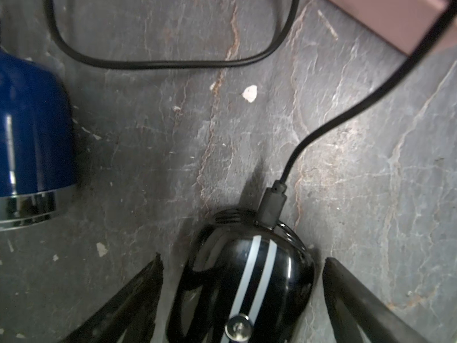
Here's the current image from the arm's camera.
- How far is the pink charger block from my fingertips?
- 12.1 cm
